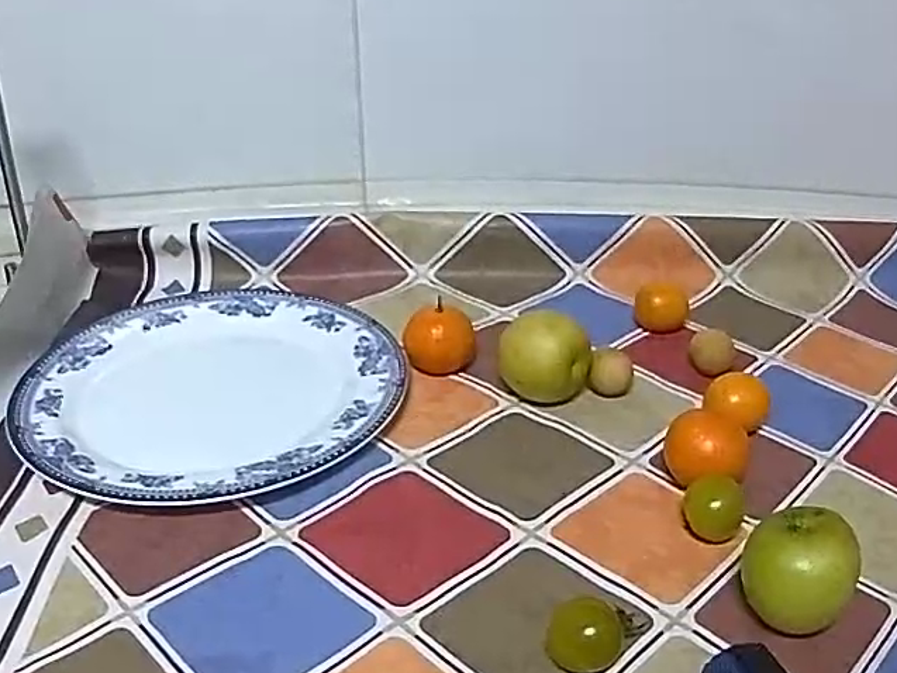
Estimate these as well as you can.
Suppose a detector swapped the horizontal pixel positions of the yellow-green apple at 545,356 and the green apple at 799,568, with x growing rightward. Would the x-value it gives the yellow-green apple at 545,356 be too small or too large?
Answer: too large
Should someone behind the camera, looking the same way, grab the green apple at 799,568 with their right or left hand to avoid reaching across their body?
Answer: right
